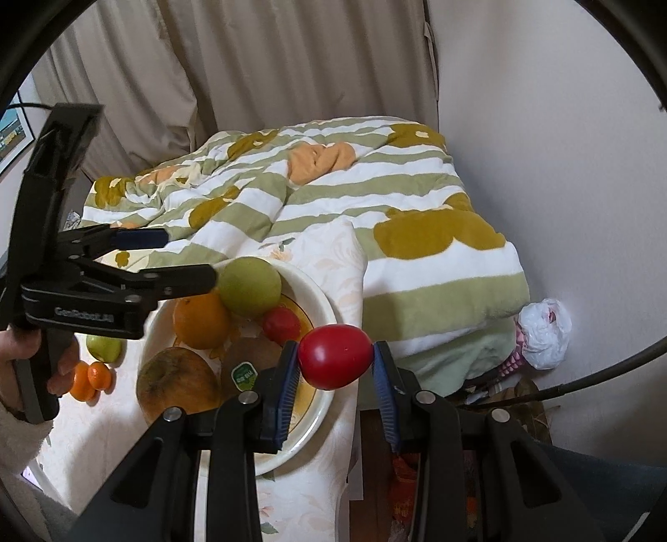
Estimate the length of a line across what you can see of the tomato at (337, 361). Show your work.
Real span ≈ 2.8 cm
Edge pixels: (328, 325), (344, 386)
Apparent span = √((344 - 328)² + (386 - 325)²) = 63 px
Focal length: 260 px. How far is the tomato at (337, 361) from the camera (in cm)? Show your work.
Distance from the camera = focal length × real span / apparent span = 260 × 2.8 / 63 = 11.6 cm
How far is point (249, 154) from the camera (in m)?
0.88
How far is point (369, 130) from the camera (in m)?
0.79
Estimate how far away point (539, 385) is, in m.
0.47
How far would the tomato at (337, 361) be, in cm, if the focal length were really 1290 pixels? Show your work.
Distance from the camera = focal length × real span / apparent span = 1290 × 2.8 / 63 = 57.3 cm
